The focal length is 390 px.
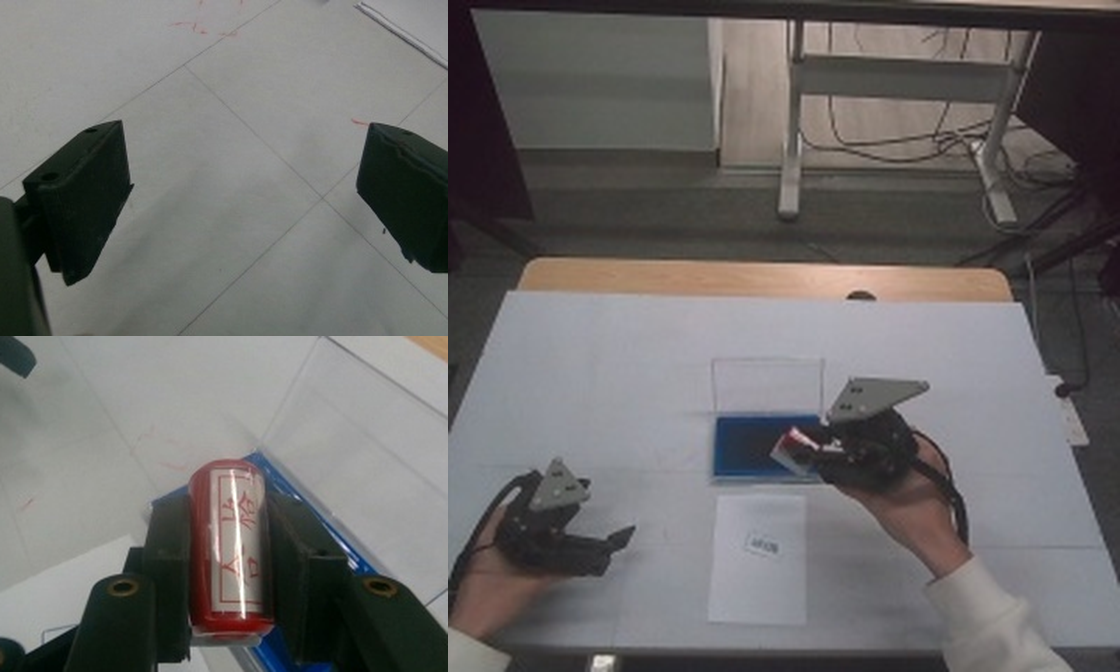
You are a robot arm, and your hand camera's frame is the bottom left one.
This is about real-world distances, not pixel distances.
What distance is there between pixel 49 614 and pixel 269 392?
242 millimetres

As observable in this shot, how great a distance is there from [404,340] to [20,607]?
1.345ft

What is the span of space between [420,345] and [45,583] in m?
0.424

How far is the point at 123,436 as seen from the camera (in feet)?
0.952

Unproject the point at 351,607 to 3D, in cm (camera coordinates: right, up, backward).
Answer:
(2.2, -1.8, -6.8)

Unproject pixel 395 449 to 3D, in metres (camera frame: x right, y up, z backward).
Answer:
(0.092, 0.030, -0.217)

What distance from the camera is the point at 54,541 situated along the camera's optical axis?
23.3cm

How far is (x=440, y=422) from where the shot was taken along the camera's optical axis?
18.7 cm

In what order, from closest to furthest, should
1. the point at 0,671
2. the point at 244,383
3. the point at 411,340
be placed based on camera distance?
1. the point at 0,671
2. the point at 244,383
3. the point at 411,340

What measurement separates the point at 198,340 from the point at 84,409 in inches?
5.39

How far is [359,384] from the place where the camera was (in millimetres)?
213

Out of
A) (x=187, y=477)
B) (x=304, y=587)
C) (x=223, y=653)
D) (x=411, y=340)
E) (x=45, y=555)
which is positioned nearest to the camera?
(x=304, y=587)

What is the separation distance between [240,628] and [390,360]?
366mm

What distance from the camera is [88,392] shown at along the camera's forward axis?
31.7 centimetres

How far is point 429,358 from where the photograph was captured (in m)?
0.378

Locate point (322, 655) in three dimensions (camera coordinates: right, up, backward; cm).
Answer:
(1.9, -2.9, -7.6)

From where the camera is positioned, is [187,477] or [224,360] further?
[224,360]

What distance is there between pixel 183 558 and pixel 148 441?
8.99 inches

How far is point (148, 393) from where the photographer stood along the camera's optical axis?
320mm

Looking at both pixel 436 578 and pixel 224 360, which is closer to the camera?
pixel 436 578

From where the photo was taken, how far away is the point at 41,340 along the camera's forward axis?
1.163 feet

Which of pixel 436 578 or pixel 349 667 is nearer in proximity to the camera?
pixel 349 667

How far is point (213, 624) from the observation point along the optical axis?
0.263 ft
